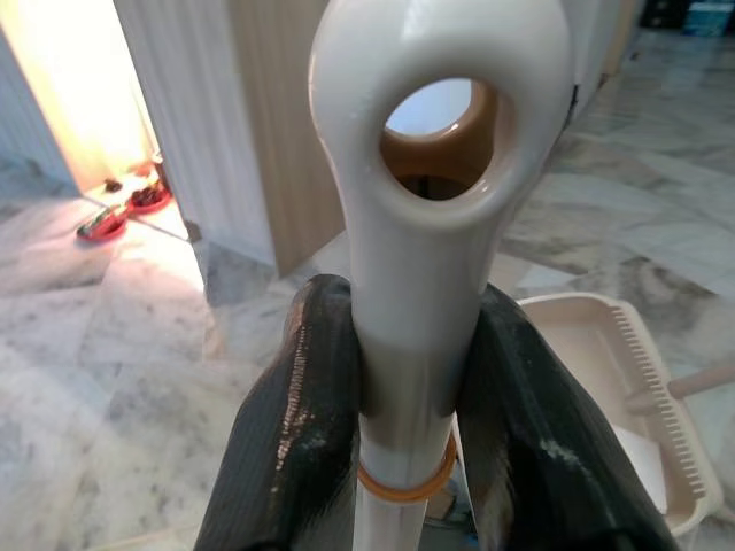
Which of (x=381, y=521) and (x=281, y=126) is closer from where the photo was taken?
(x=381, y=521)

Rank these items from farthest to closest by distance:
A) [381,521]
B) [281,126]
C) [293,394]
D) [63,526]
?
[281,126] > [63,526] > [381,521] > [293,394]

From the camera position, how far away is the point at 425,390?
80mm

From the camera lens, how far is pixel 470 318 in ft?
0.242

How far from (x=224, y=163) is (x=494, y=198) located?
1.165 m

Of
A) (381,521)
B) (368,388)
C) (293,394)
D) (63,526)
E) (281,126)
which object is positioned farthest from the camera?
(281,126)

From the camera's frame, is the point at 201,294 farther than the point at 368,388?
Yes

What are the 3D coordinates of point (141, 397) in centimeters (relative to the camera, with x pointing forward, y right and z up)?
(98.7, -49.1, -26.4)

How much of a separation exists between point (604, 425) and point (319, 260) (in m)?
1.301

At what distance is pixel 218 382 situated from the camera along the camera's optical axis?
3.316 ft

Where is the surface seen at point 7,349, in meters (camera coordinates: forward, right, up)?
(1.104, -0.866, -0.181)

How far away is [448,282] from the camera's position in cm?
6.6

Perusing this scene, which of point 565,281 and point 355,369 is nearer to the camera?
point 355,369

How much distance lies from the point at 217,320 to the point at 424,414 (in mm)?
1152

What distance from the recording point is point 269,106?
1040 millimetres

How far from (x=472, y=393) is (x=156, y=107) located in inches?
50.89

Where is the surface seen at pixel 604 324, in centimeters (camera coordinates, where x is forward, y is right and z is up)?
(52.9, 26.0, -5.8)

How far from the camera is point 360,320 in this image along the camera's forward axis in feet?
0.248

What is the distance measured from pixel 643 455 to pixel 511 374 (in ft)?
1.675

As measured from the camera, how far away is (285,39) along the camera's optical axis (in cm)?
101.6

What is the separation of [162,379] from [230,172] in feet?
1.652

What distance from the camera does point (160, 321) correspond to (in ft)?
3.821

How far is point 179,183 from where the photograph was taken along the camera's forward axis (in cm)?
128.9
